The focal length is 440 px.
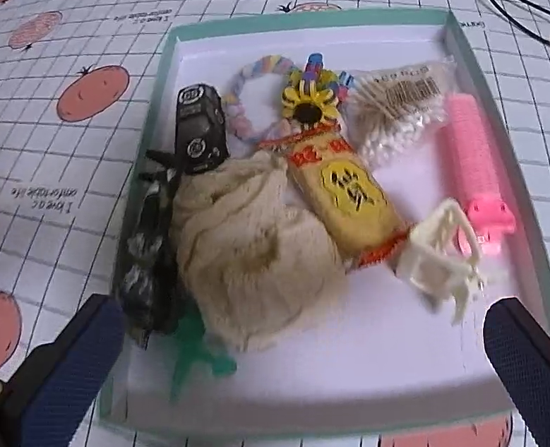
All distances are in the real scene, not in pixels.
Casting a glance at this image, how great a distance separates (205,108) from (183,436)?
0.195 metres

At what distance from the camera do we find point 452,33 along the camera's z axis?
0.296 meters

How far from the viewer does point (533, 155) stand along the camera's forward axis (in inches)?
10.19

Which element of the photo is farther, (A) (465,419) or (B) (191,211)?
(B) (191,211)

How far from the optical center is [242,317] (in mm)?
212

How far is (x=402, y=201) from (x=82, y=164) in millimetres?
229

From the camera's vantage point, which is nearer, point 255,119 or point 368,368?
point 368,368

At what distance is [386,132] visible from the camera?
0.240m

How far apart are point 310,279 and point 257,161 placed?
82 millimetres

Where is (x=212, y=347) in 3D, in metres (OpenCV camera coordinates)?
(-0.033, 0.066, 0.223)

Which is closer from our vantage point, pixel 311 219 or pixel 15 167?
pixel 311 219

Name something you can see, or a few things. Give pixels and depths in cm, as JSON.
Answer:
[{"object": "teal-rimmed tray", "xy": [422, 368], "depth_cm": 20.8}]

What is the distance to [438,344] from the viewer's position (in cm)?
21.2

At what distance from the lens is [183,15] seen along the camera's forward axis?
0.379 metres

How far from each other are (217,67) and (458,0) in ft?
0.786

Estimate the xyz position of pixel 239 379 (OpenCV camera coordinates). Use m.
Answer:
(-0.019, 0.082, 0.217)

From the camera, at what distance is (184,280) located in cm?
21.4

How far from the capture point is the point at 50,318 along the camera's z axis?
0.246 metres
